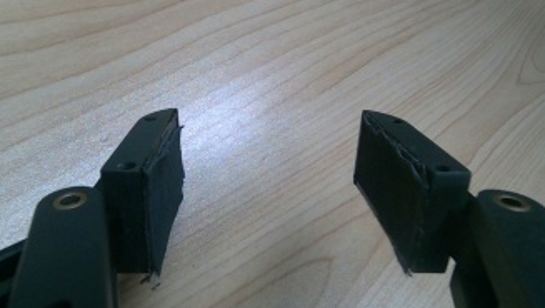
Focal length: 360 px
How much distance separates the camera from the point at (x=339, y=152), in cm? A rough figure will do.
15 cm.

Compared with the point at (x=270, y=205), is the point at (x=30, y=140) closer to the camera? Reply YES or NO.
YES.

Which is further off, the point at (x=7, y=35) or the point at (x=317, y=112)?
The point at (x=317, y=112).

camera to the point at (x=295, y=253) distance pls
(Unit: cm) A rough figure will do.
12 cm.

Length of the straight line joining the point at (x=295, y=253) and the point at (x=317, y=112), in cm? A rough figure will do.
6 cm.

